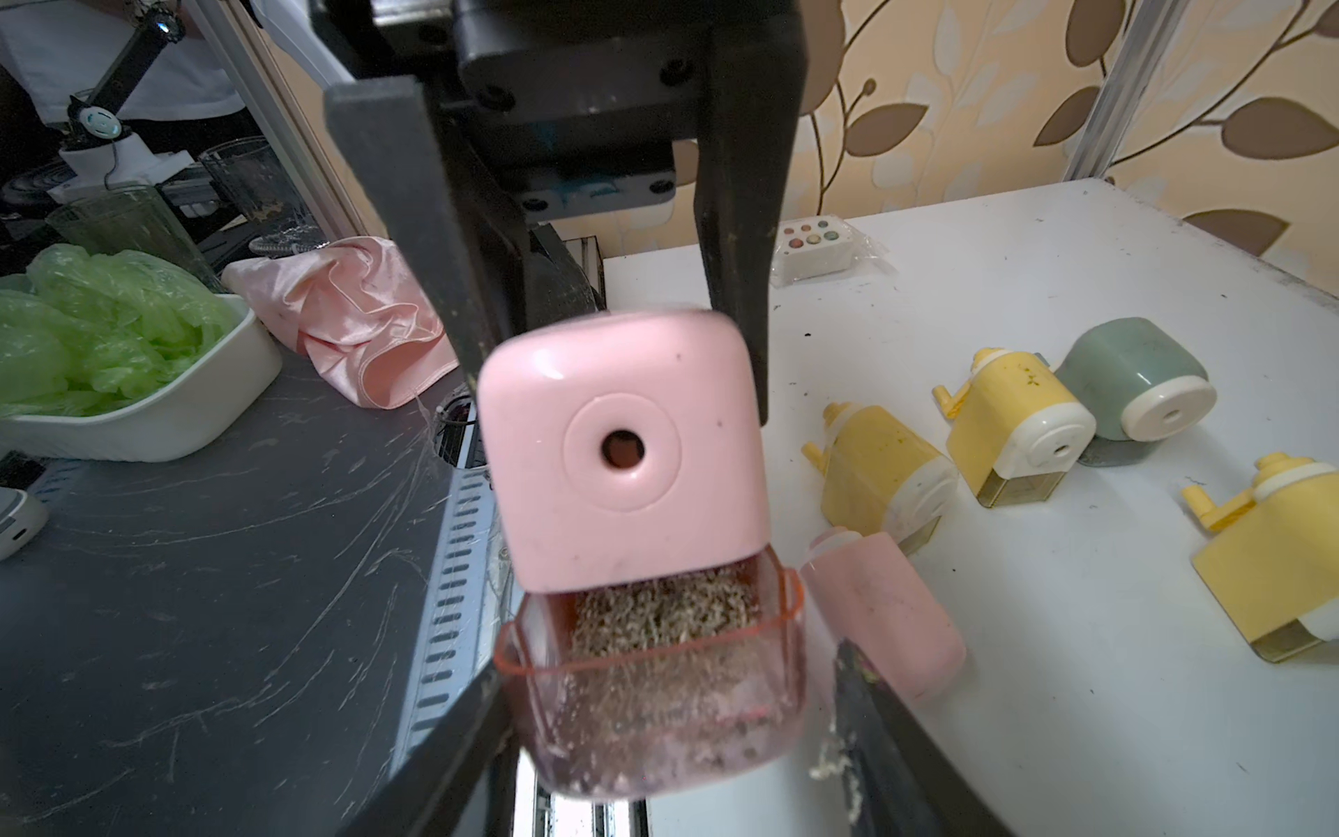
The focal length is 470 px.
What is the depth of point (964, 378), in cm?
41.0
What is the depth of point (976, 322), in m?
0.46
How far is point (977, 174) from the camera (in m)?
0.67
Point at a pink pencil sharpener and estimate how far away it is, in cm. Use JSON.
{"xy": [616, 399], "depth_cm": 8.2}
